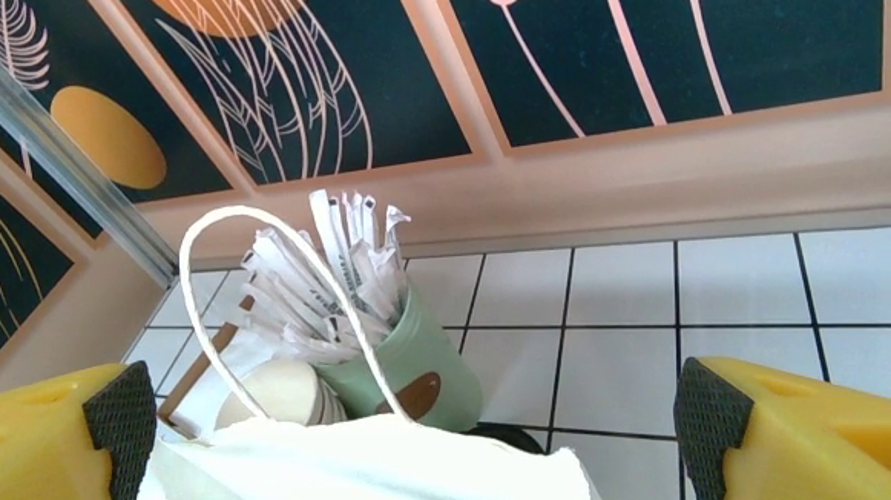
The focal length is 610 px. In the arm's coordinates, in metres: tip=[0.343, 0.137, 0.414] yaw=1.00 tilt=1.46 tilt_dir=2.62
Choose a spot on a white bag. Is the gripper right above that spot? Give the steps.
White bag: pixel (381, 471)
Where the gripper would land: below the picture
Gap right in the picture ≈ -0.077 m
Gap up in the picture ≈ 0.083 m
Picture right, in the arm's axes = (cos(yaw), sin(yaw)) = (cos(1.00), sin(1.00)) = (0.540, 0.841)
Picture up, in the arm's axes = (-sin(yaw), cos(yaw)) = (-0.841, 0.540)
Move = gap right · picture right + gap up · picture up = -0.077 · (0.540, 0.841) + 0.083 · (-0.841, 0.540) = (-0.111, -0.020) m
Goal = tip + move = (0.343, 0.137) + (-0.111, -0.020) = (0.232, 0.117) m
Length of the move = √((-0.111)² + (-0.020)²) = 0.113 m
Lined up (within 0.02 m)? 0.113 ≥ 0.02, so no
